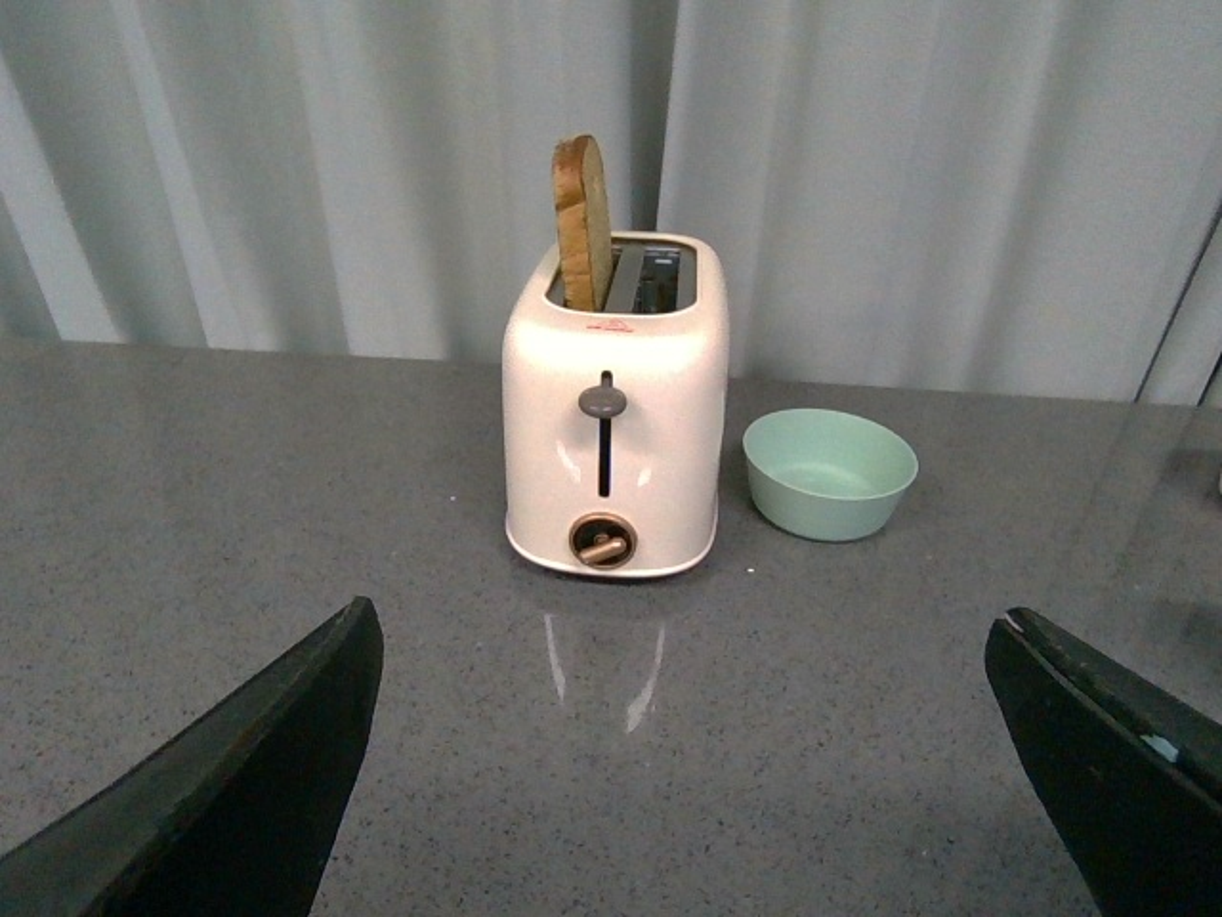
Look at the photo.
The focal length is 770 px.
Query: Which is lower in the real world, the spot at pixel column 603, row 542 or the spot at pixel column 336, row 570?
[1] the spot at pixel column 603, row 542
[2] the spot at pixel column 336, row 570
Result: [2] the spot at pixel column 336, row 570
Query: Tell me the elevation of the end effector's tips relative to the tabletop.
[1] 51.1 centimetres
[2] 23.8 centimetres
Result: [2] 23.8 centimetres
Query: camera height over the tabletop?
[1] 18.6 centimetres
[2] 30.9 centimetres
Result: [2] 30.9 centimetres
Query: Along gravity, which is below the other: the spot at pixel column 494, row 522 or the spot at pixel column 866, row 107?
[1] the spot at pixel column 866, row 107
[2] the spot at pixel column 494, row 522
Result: [2] the spot at pixel column 494, row 522
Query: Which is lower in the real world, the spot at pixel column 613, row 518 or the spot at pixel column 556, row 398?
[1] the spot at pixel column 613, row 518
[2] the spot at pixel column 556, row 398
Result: [1] the spot at pixel column 613, row 518
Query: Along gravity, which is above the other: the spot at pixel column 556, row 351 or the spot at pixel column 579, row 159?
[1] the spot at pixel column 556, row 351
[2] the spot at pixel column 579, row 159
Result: [2] the spot at pixel column 579, row 159
